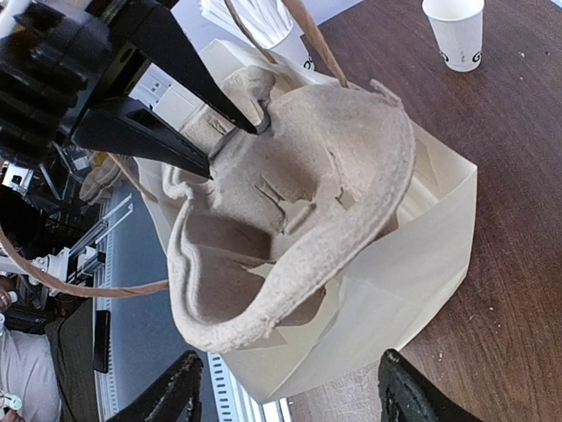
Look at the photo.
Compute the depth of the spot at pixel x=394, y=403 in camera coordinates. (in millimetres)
Roughly 76 mm.
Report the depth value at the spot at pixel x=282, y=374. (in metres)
Roughly 0.112 m.
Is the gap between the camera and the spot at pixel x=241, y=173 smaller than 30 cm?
Yes.
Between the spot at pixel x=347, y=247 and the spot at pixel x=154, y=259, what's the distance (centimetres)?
Roughly 60.3 cm.
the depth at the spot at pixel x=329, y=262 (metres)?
Roughly 0.065 m.
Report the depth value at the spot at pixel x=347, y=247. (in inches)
Roughly 2.5 in.
